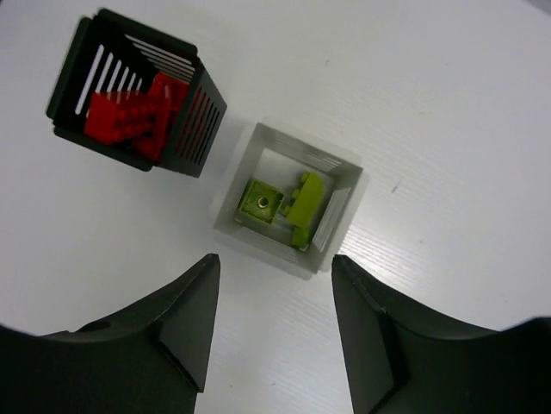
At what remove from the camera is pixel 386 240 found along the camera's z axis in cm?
32.4

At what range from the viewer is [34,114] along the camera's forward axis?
1.048 feet

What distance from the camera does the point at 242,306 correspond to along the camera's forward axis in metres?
0.325

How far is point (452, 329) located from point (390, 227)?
10.52 inches

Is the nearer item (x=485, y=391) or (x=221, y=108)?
(x=485, y=391)

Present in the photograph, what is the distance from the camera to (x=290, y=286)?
32.5 cm

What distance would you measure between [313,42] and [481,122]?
6.99 inches

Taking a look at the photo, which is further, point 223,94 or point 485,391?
point 223,94

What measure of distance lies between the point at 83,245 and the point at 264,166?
189mm

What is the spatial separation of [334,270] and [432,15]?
0.981 ft

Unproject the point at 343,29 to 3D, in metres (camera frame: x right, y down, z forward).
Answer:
(0.059, -0.171, 0.318)

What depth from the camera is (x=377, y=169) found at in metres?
0.322

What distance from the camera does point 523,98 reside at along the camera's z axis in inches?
12.62

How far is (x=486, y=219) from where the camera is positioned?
1.063 ft

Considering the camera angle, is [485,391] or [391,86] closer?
[485,391]

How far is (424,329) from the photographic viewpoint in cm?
6.7

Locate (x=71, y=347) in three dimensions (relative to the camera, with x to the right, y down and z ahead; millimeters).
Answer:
(-28, 18, 44)
